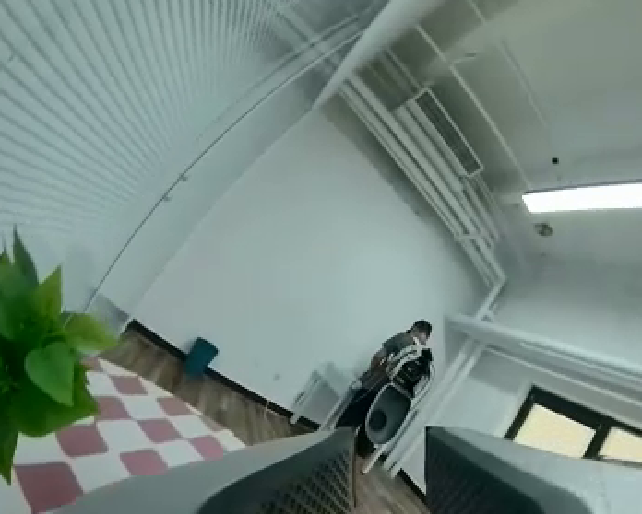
Prompt: Need depth of the point at (248, 115) from the camera.
Response: 1.29 m

Prompt: So how far away from us is the point at (508, 129) in this picture?
Response: 2.17 m

Prompt: What distance is the point at (578, 415) from the camera at?
Response: 1.70 m

Prompt: The point at (192, 417): more than 1 m from the lens or not? True or false?
Response: false

